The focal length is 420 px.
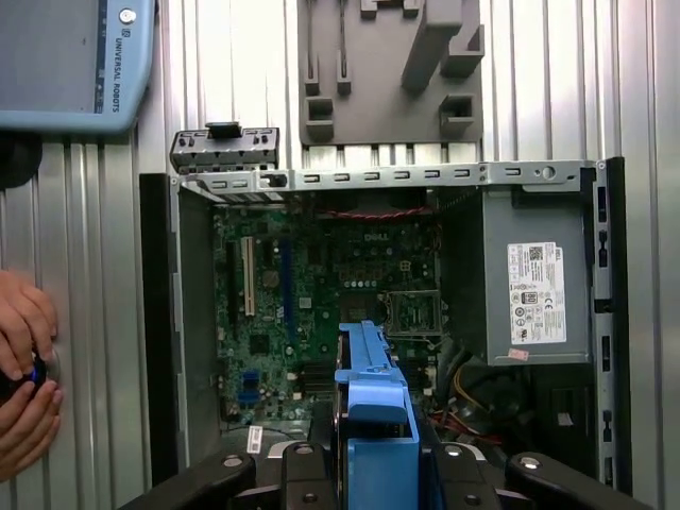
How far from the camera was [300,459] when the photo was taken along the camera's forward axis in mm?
105

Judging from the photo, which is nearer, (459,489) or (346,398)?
(459,489)

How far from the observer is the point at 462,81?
1.555ft

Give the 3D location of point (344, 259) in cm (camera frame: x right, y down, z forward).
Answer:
(0.5, -0.1, 46.2)

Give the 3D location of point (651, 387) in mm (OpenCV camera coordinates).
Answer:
(359, 146, 479)

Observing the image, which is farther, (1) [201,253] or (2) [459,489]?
(1) [201,253]

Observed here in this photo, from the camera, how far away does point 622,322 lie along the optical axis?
30.9cm

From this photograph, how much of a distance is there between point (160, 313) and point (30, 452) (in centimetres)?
31.8

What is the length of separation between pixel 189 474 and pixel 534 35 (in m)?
0.556

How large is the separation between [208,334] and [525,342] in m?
0.298

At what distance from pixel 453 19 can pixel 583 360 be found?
0.288 metres

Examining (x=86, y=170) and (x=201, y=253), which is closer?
(x=201, y=253)

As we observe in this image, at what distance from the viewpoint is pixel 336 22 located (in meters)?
0.471

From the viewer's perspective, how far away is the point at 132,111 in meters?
0.452

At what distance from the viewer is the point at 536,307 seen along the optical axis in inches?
12.65

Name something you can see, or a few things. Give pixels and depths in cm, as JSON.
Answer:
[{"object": "pendant", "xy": [73, 63], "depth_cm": 45.1}, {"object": "blue rail", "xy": [372, 404], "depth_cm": 12.3}]

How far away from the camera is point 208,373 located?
0.424m

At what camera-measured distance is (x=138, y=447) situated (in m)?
0.488
